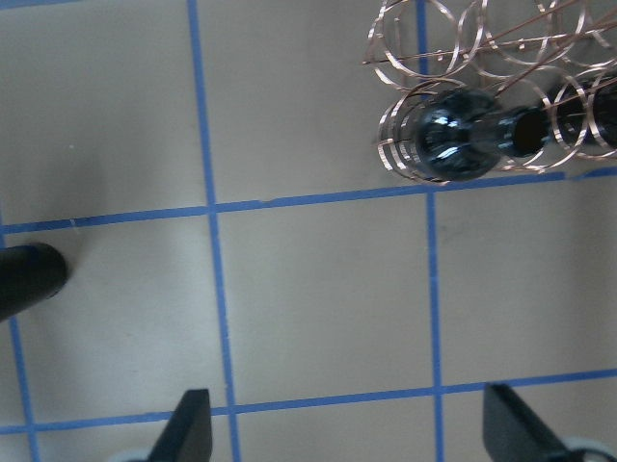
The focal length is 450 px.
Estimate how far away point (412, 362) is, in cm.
52.3
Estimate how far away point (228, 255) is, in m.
0.503
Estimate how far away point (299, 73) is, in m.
0.479
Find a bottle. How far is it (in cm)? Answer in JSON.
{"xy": [464, 134], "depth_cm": 30.4}
